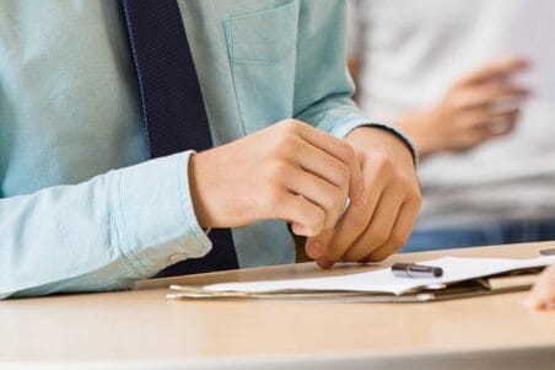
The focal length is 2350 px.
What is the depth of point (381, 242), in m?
1.872
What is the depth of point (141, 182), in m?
1.756
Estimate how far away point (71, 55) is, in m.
1.847
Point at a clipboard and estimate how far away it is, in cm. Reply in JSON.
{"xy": [381, 285], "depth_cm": 170.9}
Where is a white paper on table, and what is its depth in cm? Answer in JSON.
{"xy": [389, 278], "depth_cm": 177.0}
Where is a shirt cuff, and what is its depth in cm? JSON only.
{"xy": [159, 215], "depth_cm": 174.9}
